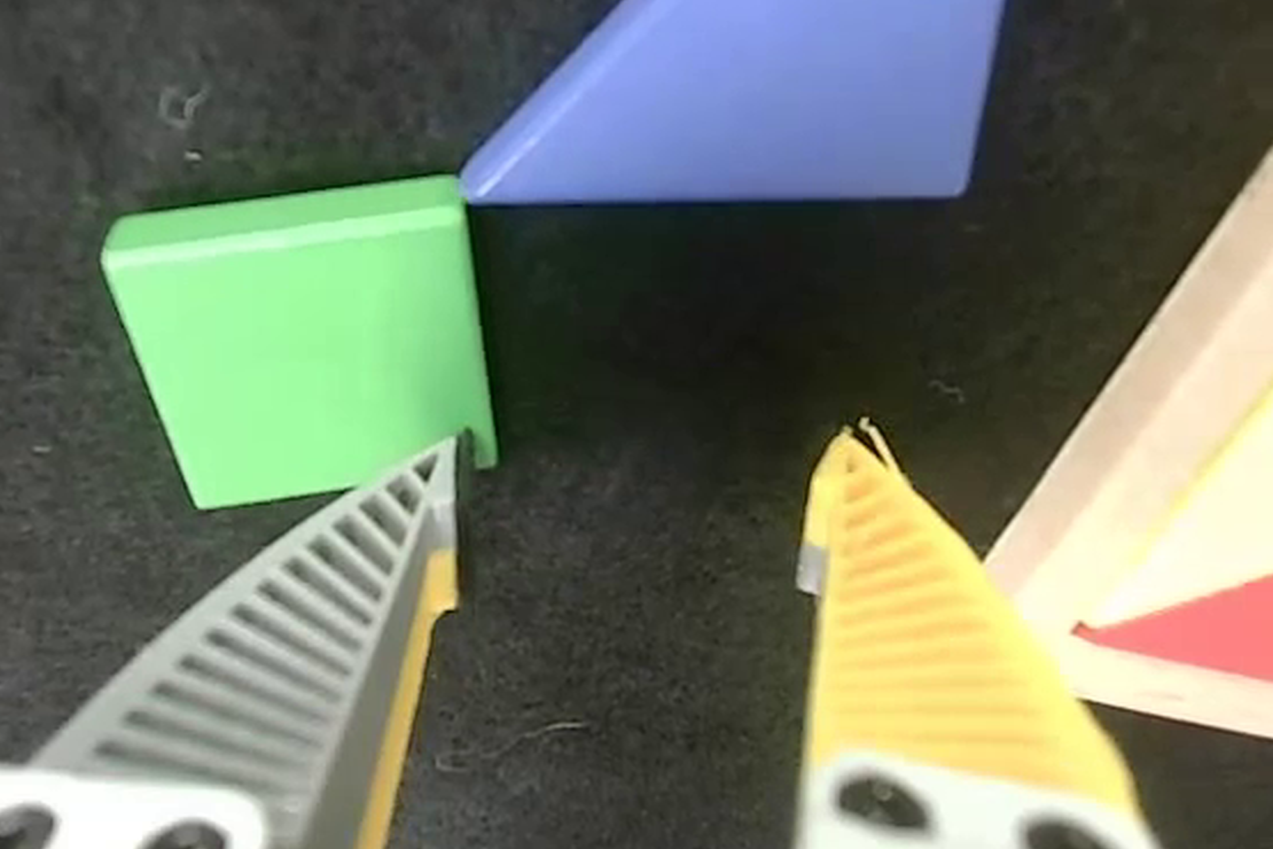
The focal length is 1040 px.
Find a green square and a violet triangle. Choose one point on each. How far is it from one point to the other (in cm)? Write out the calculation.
Green square: at (306, 326), depth ≈ 10.8 cm
Violet triangle: at (801, 28), depth ≈ 9.1 cm
Offset across the image ≈ 5.3 cm
Depth offset = 10.8 - 9.1 = 1.7 cm
Straight-line distance = √(offset across the image² + depth offset²) = √(5.3² + 1.7²) = 5.6 cm
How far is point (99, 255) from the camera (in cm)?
11.3
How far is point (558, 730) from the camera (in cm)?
15.4
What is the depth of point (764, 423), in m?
0.12
